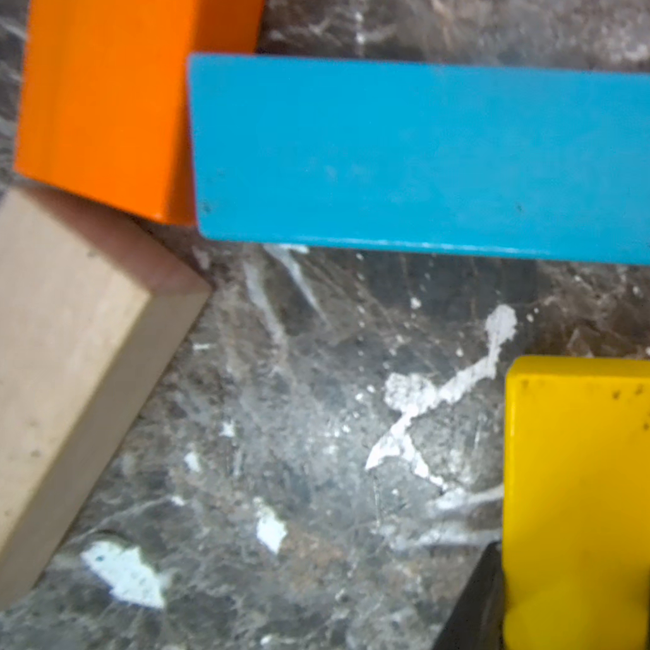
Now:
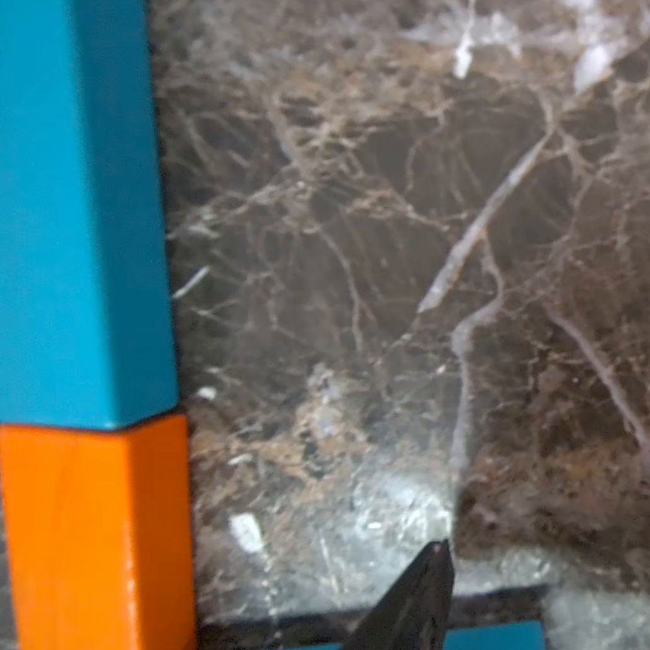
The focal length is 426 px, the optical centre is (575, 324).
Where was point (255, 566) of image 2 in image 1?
out of view
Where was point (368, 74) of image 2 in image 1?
out of view
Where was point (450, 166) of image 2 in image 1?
out of view
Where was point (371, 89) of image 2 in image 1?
out of view
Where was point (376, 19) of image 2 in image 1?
out of view
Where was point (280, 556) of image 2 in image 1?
out of view
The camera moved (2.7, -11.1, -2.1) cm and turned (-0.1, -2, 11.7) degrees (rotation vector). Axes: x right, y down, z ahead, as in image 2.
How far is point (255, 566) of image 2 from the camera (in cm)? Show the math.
Same point in image 1: out of view, so can't triangulate
Depth by eye ≈ 10.5 cm
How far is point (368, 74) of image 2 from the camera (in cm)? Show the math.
Same point in image 1: out of view, so can't triangulate
Depth by eye ≈ 8.8 cm
